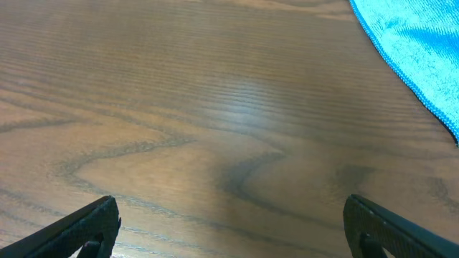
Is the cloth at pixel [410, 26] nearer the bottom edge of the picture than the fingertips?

No.

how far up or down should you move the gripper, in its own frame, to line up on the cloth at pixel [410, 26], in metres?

Up 0.068 m.

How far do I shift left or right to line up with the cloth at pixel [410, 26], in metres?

Right 0.205 m.

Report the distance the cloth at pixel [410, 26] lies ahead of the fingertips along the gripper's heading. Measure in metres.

0.213 m.

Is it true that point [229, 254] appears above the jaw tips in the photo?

No.

